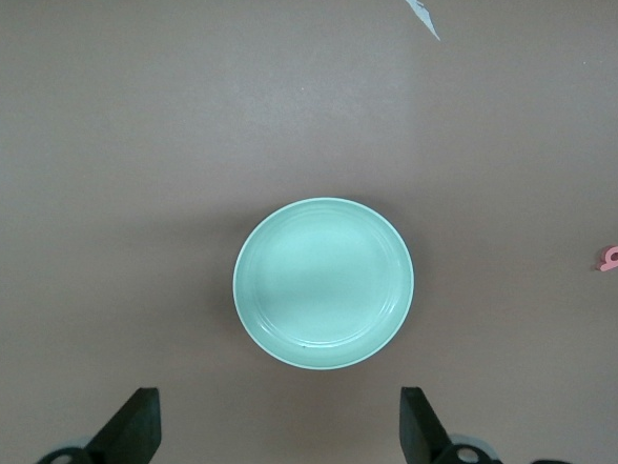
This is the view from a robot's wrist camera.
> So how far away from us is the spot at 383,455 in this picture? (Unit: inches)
Somewhere near 20.4 inches.
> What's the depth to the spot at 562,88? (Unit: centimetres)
Maybe 44.3 centimetres.
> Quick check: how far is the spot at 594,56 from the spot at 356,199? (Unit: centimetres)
Straight line: 29.4 centimetres.
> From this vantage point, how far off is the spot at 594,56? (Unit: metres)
Roughly 0.438 metres from the viewpoint.
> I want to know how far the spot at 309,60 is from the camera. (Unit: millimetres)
Depth: 422 millimetres.
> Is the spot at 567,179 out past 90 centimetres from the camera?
Nope
